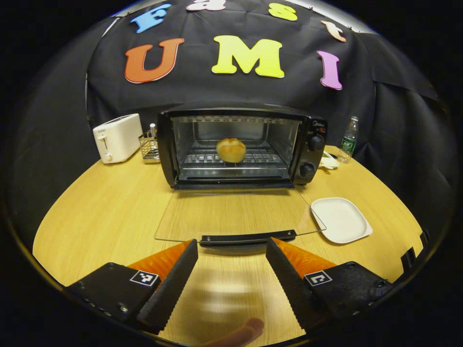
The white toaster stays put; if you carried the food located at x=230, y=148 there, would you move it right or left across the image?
Left.
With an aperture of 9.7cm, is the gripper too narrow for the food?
No.
